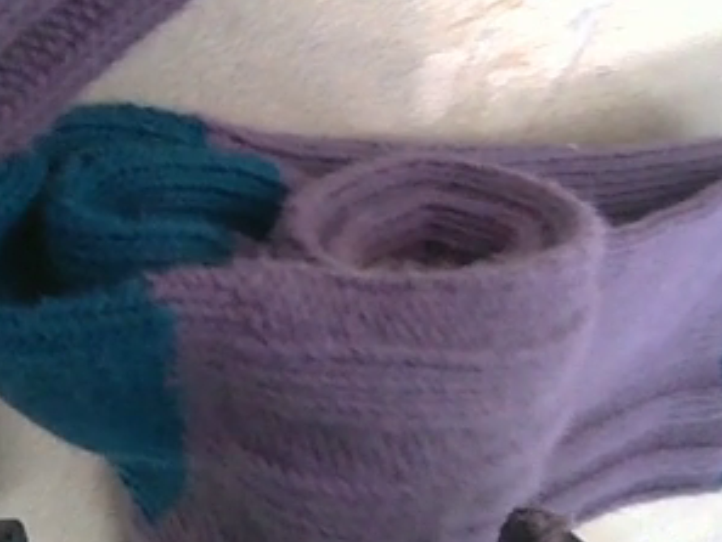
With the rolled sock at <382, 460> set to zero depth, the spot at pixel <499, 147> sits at 0.05 m.
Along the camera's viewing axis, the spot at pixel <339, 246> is 0.09 m out.
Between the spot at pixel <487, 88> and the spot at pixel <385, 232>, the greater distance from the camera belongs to the spot at pixel <487, 88>.
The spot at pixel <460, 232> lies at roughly 0.10 m from the camera.
